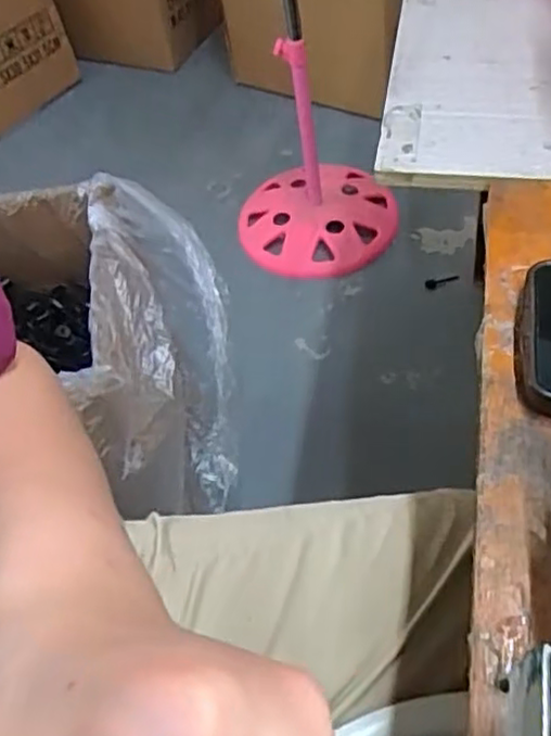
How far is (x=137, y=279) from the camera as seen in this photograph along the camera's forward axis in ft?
2.550

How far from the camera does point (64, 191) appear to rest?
2.782 ft

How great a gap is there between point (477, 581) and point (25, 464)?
0.524 feet

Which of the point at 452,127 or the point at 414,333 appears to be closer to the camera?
the point at 452,127

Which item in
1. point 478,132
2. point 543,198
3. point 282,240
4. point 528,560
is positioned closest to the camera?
point 528,560

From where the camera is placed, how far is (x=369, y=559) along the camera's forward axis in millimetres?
442

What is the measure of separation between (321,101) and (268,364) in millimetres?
692

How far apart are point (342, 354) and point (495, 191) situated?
33.91 inches

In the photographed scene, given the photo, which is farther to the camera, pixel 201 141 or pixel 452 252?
pixel 201 141

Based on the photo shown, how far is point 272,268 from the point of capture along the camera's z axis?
1.364 m

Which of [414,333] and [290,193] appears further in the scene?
[290,193]

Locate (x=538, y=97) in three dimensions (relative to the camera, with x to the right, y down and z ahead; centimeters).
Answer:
(16.1, -16.6, 42.7)

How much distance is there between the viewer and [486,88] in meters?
0.435

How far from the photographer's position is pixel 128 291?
77.8 centimetres

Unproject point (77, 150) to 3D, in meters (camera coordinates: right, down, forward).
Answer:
(-0.462, -0.515, 1.746)

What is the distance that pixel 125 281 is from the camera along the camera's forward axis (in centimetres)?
78.2

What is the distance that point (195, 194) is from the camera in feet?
5.236

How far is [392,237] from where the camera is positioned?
135.1 centimetres

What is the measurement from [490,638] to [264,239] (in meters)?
1.181

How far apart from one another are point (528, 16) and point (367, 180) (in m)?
0.928

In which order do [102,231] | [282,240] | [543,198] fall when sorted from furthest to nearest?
[282,240], [102,231], [543,198]

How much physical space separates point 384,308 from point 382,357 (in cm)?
9.6

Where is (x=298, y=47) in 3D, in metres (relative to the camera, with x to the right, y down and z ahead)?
(0.037, -0.503, 1.117)
